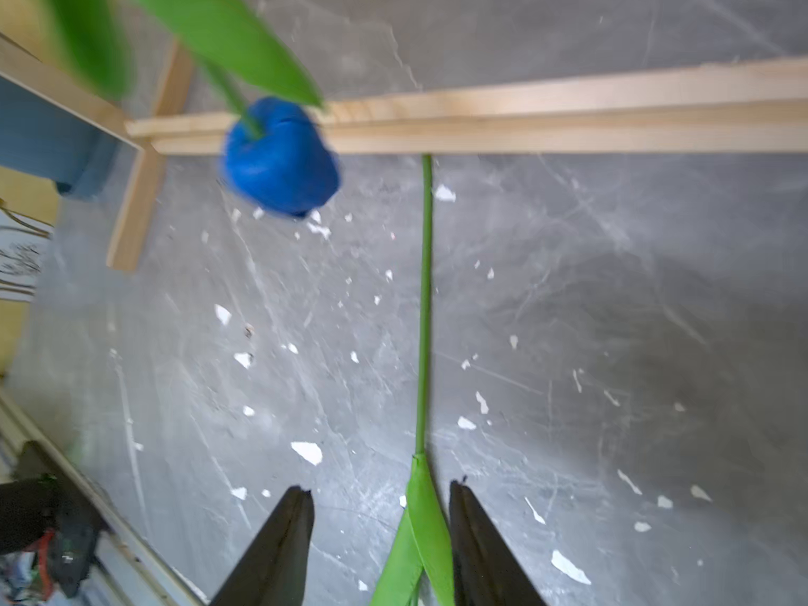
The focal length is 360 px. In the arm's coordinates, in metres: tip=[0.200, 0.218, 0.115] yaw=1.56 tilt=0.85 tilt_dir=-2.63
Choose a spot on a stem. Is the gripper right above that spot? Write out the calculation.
Stem: pixel (428, 159)
Where the gripper would land: (478, 452)
Error right in the image: about -0.020 m
Error up in the image: about 0.169 m
Image right, in the arm's axes = (cos(yaw), sin(yaw)) = (cos(1.56), sin(1.56)) = (0.011, 1.000)
Image up, in the arm's axes = (-sin(yaw), cos(yaw)) = (-1.000, 0.011)
Move = error right * image right + error up * image up = -0.020 * (0.011, 1.000) + 0.169 * (-1.000, 0.011) = (-0.169, -0.018) m
New position = tip + move = (0.200, 0.218) + (-0.169, -0.018) = (0.031, 0.200) m
Distance to move = sqrt((-0.169)^2 + (-0.018)^2) = 0.170 m
Lined up (within 0.02 m)? 0.170 >= 0.02, so no
